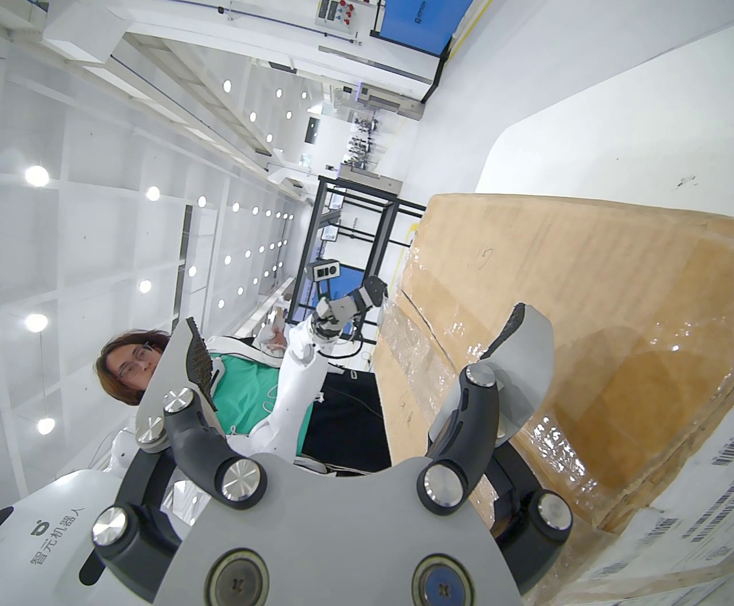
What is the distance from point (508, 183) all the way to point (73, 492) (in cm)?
82.2

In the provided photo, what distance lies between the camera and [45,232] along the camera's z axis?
105.33 inches

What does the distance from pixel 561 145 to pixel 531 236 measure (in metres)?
0.34

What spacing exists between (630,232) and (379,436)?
103.8 centimetres

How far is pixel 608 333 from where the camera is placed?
9.4 centimetres

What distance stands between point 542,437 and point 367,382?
1.01 m

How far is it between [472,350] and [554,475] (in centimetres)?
6.6

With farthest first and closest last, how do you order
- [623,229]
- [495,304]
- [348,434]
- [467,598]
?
[348,434], [495,304], [623,229], [467,598]

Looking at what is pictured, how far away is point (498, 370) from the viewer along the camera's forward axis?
0.278 feet

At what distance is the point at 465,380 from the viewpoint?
0.08 meters

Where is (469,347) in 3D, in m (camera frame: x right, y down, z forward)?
(0.067, 0.029, 0.160)

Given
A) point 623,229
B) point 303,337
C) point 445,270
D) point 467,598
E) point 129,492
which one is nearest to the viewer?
point 467,598

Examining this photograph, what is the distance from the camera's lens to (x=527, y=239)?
13.4 centimetres

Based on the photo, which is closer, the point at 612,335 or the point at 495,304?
the point at 612,335

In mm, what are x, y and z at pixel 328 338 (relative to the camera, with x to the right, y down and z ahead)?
(-54, 86, 584)

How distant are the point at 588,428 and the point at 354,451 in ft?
3.28

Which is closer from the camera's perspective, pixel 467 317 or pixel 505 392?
pixel 505 392

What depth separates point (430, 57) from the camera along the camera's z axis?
10.998 ft

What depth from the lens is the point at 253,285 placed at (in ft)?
22.03

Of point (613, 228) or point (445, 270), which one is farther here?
point (445, 270)

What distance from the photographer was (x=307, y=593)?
5.4 cm

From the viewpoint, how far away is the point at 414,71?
3406 mm

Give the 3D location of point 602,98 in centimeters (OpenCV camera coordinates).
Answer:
(29.5, -23.6, 29.0)
